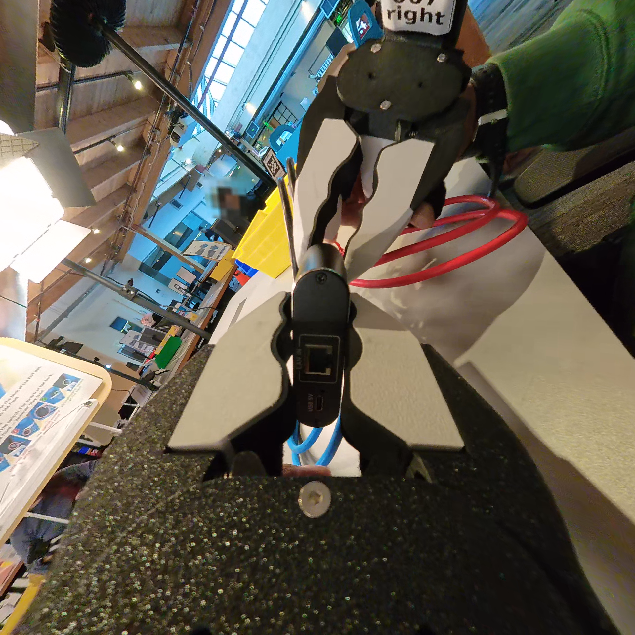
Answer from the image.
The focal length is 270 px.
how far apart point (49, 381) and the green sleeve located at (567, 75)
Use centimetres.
Around 80 cm
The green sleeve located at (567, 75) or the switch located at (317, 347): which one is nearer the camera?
The switch
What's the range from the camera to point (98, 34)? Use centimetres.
Around 117 cm
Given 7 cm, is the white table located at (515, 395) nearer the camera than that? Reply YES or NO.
NO
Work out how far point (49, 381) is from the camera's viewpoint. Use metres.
Around 0.50 m
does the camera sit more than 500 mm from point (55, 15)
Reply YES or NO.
YES
